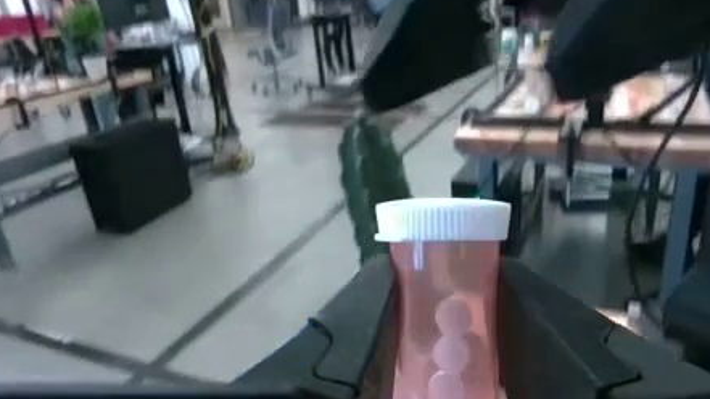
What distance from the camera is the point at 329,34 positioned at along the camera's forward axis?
552.5 centimetres

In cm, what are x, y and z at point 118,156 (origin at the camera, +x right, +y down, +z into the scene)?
(-128.9, -23.5, 298.6)

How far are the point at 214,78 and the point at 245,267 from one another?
83.56 inches

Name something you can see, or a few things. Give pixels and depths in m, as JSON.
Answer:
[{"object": "pink pill bottle", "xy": [441, 333], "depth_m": 0.095}]

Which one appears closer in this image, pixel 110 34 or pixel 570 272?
pixel 570 272

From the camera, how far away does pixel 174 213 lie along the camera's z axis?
3.338 meters

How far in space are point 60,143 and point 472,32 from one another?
337.0 cm

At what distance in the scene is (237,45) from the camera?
534.1 cm

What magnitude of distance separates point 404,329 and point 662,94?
1.879 m

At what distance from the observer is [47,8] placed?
3447mm

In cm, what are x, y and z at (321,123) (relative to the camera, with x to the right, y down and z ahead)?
(-30.5, -72.1, 496.2)

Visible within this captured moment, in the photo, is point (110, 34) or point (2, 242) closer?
point (2, 242)

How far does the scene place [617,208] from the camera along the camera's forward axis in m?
2.491

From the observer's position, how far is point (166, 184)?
10.821 feet

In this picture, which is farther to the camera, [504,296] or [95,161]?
[95,161]

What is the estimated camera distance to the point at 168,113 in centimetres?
403.4

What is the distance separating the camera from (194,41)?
4.118 meters

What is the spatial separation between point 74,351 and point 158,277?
0.536 m
